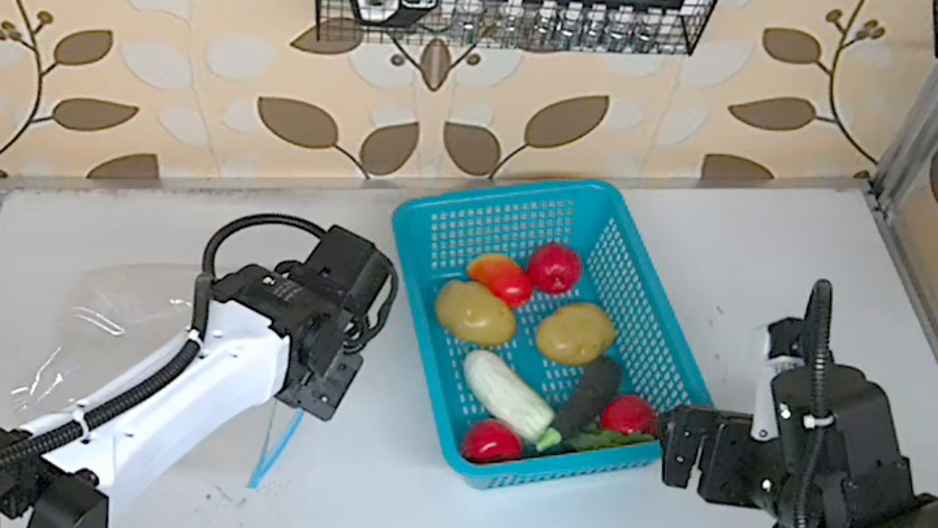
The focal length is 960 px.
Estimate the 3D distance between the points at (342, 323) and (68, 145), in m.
0.650
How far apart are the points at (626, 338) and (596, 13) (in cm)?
34.8
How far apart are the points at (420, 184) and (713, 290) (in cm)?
39.1
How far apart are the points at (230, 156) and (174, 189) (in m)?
0.083
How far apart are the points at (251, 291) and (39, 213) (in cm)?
66.8
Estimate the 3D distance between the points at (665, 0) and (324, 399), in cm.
46.7
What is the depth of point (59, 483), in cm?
48.6
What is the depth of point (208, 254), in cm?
78.0
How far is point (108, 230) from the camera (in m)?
1.203
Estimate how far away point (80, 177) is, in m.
1.266
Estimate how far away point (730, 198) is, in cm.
122.6
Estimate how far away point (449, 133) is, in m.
1.200
